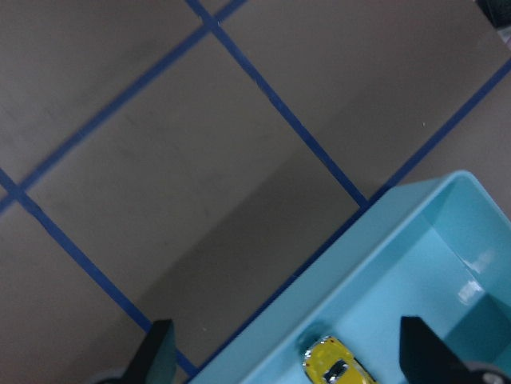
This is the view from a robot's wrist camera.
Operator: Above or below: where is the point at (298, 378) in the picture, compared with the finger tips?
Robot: Below
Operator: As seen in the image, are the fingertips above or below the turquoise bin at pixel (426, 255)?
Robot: Below
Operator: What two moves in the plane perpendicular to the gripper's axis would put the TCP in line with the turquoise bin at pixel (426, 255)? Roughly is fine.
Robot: 17 cm to the right, 3 cm down
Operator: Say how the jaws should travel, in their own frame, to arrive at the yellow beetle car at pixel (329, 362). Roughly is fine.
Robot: 6 cm to the right, 12 cm down, 18 cm forward
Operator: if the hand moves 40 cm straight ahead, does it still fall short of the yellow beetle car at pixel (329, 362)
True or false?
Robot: False
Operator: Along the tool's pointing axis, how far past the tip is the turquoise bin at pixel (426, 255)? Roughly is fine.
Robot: 23 cm
